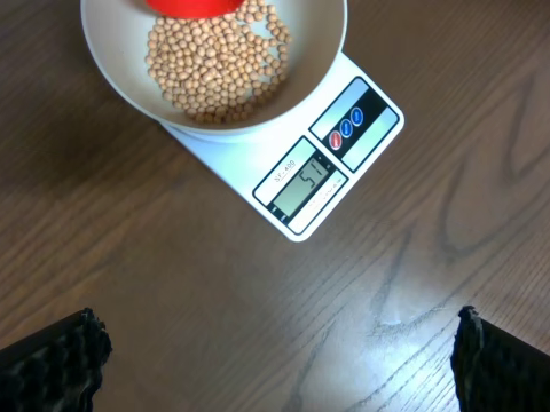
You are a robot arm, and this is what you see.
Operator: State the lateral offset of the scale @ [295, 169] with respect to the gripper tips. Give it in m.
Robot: 0.010 m to the right.
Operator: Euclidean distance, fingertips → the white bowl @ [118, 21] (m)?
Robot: Approximately 0.252 m.
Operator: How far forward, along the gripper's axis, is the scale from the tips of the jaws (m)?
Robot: Approximately 0.225 m.
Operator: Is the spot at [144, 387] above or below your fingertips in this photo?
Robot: Below.
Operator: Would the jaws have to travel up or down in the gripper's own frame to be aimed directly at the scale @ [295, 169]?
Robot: Down.
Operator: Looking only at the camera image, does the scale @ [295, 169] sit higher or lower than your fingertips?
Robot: Higher.
